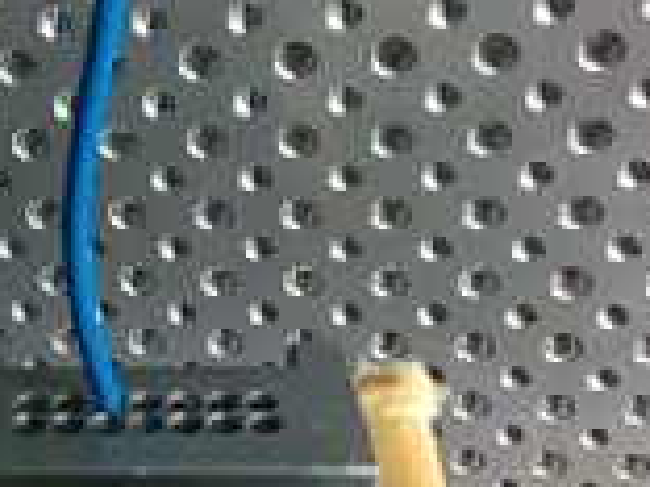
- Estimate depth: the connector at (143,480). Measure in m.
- 0.110 metres
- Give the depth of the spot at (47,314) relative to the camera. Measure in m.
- 0.308 metres
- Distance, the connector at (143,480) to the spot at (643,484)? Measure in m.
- 0.252 metres
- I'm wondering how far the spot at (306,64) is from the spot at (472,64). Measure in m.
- 0.034 metres
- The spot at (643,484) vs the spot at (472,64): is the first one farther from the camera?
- yes
